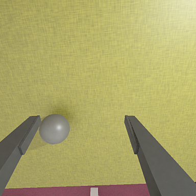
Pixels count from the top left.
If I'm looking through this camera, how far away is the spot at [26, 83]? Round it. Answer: 29 centimeters.
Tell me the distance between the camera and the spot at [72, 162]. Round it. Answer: 38 centimeters.
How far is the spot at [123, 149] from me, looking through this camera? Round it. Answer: 36 centimeters.
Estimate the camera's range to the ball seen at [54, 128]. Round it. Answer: 26 centimeters.
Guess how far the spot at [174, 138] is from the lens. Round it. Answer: 35 centimeters.
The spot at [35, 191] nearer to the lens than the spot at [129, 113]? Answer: No.
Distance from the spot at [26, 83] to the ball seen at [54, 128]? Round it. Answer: 12 centimeters.
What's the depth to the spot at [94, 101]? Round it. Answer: 31 centimeters.
